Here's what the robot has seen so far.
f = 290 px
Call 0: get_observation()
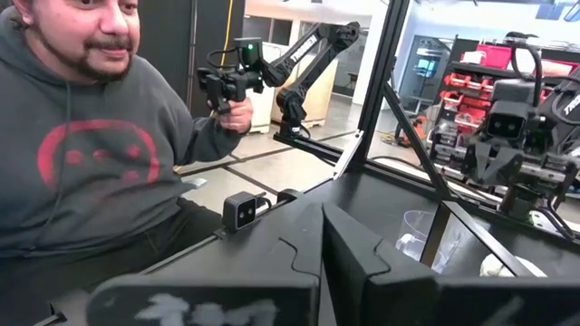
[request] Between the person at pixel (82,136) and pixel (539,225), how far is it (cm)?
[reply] Approx. 91.3 cm
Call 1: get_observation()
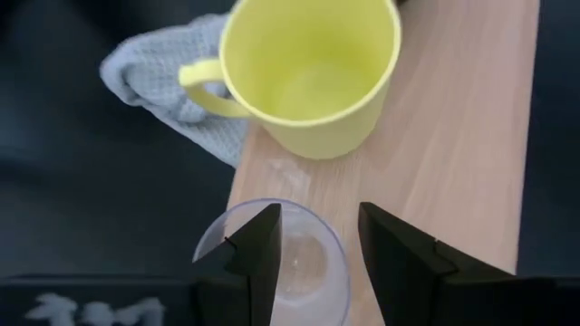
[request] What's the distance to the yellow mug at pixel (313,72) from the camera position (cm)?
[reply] Approx. 21.7 cm
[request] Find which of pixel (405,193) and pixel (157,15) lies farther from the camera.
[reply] Pixel (157,15)
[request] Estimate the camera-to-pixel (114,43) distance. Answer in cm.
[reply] Approx. 33.2 cm
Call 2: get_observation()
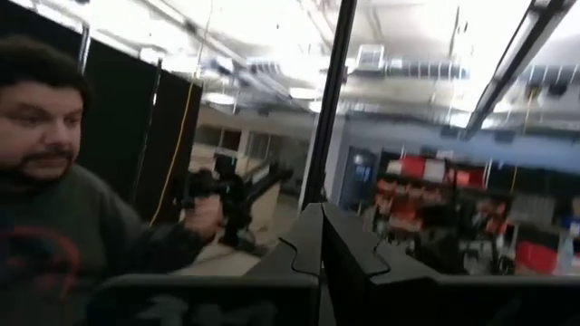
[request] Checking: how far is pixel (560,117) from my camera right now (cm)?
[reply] Approx. 361.7 cm
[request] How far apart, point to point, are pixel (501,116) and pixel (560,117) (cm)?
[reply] Approx. 60.3 cm
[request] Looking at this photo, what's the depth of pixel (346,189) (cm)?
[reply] Approx. 467.9 cm
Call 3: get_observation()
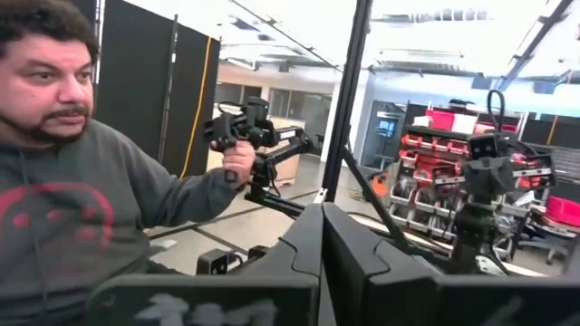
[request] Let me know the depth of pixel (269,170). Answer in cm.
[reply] Approx. 91.3 cm
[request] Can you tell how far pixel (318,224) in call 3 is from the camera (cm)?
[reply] Approx. 8.5 cm
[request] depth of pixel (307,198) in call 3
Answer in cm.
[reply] Approx. 361.6 cm
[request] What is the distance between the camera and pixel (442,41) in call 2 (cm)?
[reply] Approx. 305.7 cm
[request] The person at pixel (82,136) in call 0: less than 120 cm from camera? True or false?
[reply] True
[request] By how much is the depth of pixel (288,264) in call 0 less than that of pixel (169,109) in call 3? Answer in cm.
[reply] 236.0 cm
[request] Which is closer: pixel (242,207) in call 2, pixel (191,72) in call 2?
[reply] Pixel (242,207) in call 2
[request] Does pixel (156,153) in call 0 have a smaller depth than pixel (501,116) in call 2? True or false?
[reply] True
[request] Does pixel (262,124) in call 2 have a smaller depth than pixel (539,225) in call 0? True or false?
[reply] False
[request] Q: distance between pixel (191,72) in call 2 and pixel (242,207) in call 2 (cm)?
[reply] Approx. 357.8 cm
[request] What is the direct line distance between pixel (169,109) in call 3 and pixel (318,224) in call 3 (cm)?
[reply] Approx. 259.3 cm
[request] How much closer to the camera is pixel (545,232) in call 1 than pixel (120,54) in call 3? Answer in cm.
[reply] 185.7 cm
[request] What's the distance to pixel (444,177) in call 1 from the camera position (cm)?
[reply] Approx. 19.3 cm
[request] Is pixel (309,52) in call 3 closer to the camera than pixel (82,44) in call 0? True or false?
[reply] False
